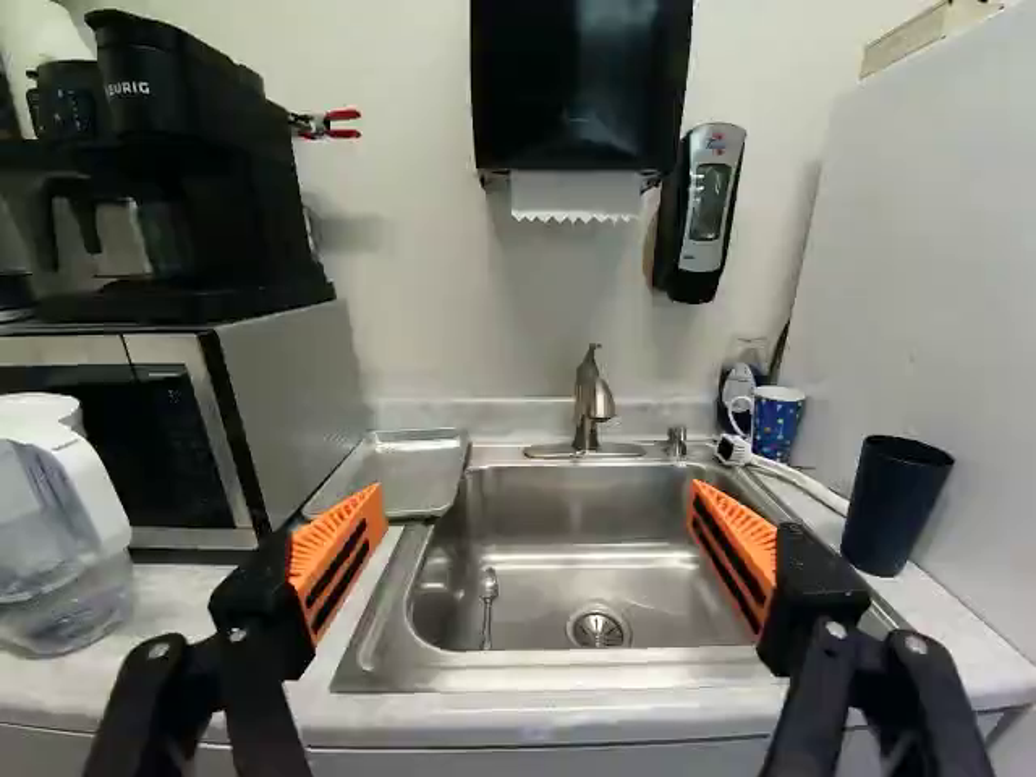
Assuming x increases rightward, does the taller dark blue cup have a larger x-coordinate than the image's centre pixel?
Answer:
Yes.
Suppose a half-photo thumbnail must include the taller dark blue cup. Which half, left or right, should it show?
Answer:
Right.
